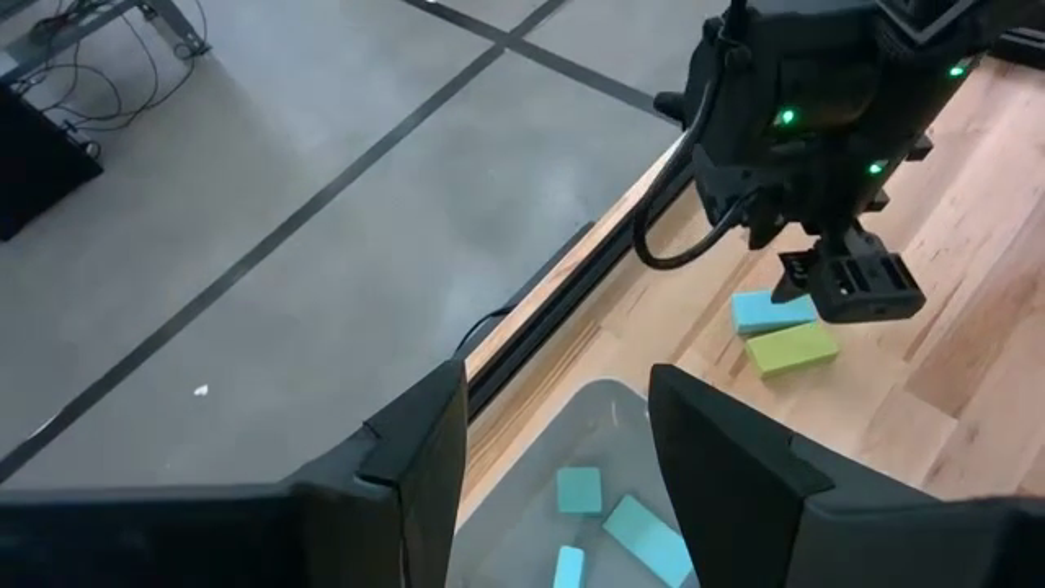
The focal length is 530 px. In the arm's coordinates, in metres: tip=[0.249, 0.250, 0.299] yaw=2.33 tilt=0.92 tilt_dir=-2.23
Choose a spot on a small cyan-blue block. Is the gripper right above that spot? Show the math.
Small cyan-blue block: at (578, 481)
Where the gripper would land: (629, 556)
Offset right in the picture ~ -0.029 m
Offset up in the picture ~ 0.045 m
Picture right, in the arm's axes = (cos(yaw), sin(yaw)) = (cos(2.33), sin(2.33)) = (-0.688, 0.725)
Picture up, in the arm's axes = (-sin(yaw), cos(yaw)) = (-0.725, -0.688)
Move = offset right * picture right + offset up * picture up = -0.029 * (-0.688, 0.725) + 0.045 * (-0.725, -0.688) = (-0.013, -0.052) m
New position = tip + move = (0.249, 0.250) + (-0.013, -0.052) = (0.236, 0.198) m
Distance to move = sqrt((-0.013)**2 + (-0.052)**2) = 0.054 m
Lined up (within 0.02 m)? 0.054 >= 0.02, so no
